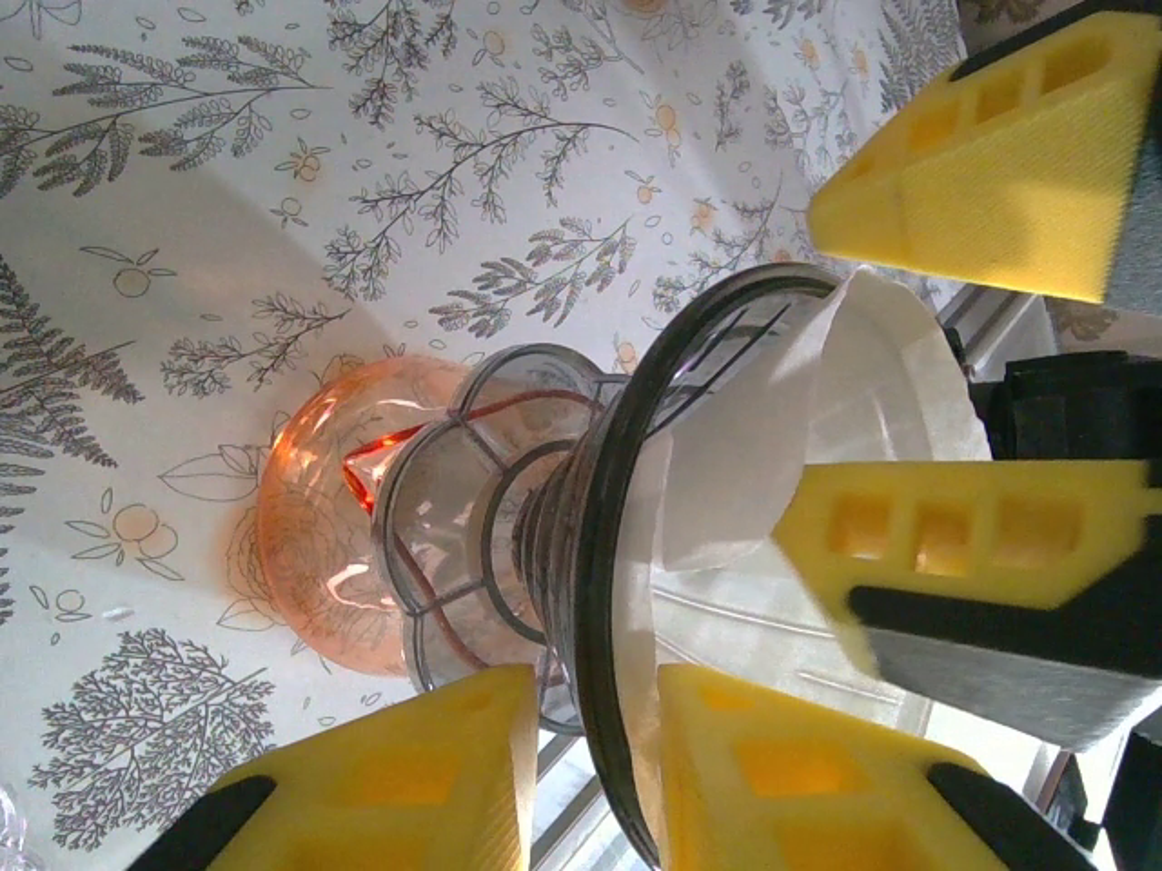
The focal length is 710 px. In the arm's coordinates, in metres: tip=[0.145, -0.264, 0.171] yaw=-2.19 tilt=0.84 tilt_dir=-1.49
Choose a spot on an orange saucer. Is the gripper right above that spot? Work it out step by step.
Orange saucer: pixel (300, 547)
Where the gripper would land: (600, 695)
Gap right in the picture ≈ 0.011 m (as if seen from straight overhead; perspective puts the point's pixel left of the landing spot)
Gap up in the picture ≈ 0.007 m
Picture right, in the arm's axes = (cos(yaw), sin(yaw)) = (cos(-2.19), sin(-2.19)) = (-0.580, -0.814)
Picture up, in the arm's axes = (-sin(yaw), cos(yaw)) = (0.814, -0.580)
Move = gap right × picture right + gap up × picture up = 0.011 × (-0.580, -0.814) + 0.007 × (0.814, -0.580) = (-0.001, -0.013) m
Target = tip + move = (0.145, -0.264) + (-0.001, -0.013) = (0.144, -0.277) m
Distance to move = √((-0.001)² + (-0.013)²) = 0.013 m
Lined up (within 0.02 m)? 0.013 < 0.02, so yes
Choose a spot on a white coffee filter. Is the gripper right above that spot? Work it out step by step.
White coffee filter: pixel (854, 401)
Where the gripper would land: (600, 695)
Gap right in the picture ≈ 0.067 m
Gap up in the picture ≈ 0.042 m
Picture right, in the arm's axes = (cos(yaw), sin(yaw)) = (cos(-2.19), sin(-2.19)) = (-0.580, -0.814)
Picture up, in the arm's axes = (-sin(yaw), cos(yaw)) = (0.814, -0.580)
Move = gap right × picture right + gap up × picture up = 0.067 × (-0.580, -0.814) + 0.042 × (0.814, -0.580) = (-0.005, -0.079) m
Target = tip + move = (0.145, -0.264) + (-0.005, -0.079) = (0.140, -0.343) m
Distance to move = √((-0.005)² + (-0.079)²) = 0.079 m
Lined up (within 0.02 m)? 0.079 ≥ 0.02, so no
